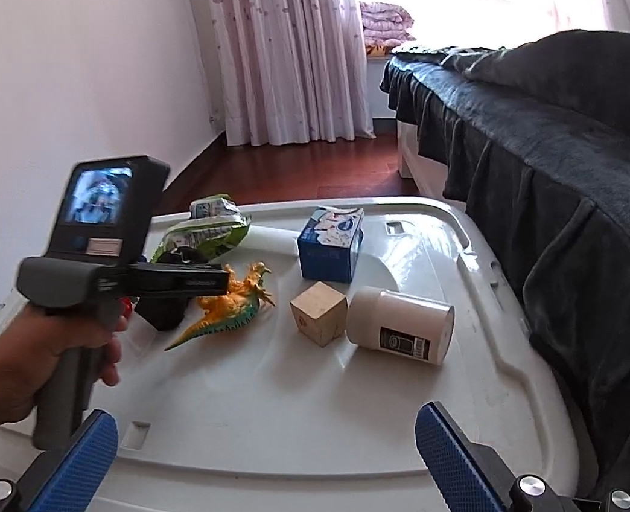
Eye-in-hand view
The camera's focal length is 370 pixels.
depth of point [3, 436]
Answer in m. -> Depth: 0.222 meters.
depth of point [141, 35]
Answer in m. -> Depth: 1.172 meters.
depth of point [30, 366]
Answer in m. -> Depth: 0.164 meters.
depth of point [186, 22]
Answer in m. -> Depth: 1.576 meters.
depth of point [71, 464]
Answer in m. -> Depth: 0.064 meters.
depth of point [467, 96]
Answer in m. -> Depth: 0.546 meters.
